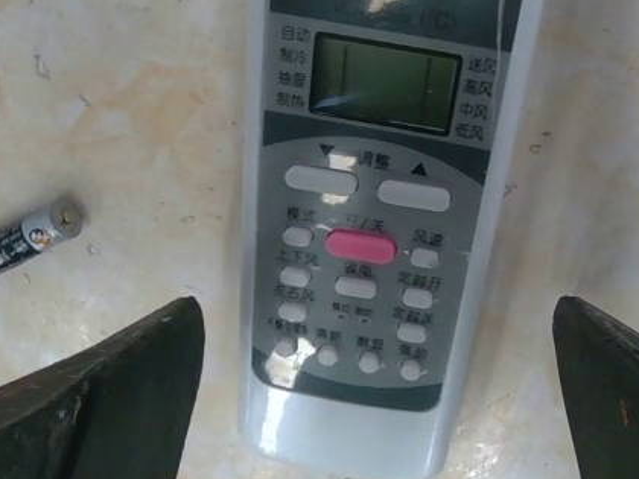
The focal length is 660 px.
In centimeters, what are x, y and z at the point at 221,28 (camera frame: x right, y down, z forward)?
(-2.0, -4.5, 14.2)

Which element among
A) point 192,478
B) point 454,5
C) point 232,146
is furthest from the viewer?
point 192,478

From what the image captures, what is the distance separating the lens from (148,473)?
0.391ft

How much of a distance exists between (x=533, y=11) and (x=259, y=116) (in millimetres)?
56

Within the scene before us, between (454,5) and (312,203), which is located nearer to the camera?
(454,5)

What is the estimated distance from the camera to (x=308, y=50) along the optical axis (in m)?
0.122

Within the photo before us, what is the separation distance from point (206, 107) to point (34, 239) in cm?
5.4

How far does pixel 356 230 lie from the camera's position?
0.136 meters

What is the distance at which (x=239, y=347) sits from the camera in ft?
0.533

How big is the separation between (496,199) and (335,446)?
76 mm

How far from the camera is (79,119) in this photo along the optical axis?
0.159m

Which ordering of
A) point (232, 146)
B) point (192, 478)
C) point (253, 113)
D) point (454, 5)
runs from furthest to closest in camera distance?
point (192, 478), point (232, 146), point (253, 113), point (454, 5)

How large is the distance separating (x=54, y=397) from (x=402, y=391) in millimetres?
83

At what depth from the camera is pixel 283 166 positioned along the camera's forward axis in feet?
0.439

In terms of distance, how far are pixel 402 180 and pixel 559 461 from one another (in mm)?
96

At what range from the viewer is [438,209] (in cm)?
12.9

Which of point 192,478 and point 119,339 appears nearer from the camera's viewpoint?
point 119,339

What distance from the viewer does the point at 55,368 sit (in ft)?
0.347

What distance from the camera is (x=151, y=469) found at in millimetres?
120

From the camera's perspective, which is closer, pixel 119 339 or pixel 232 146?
pixel 119 339

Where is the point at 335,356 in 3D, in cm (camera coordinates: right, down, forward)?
(0.4, 2.6, 15.0)

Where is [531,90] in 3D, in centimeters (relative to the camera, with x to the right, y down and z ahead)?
(4.4, -3.1, 13.2)

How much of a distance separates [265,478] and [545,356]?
0.091m
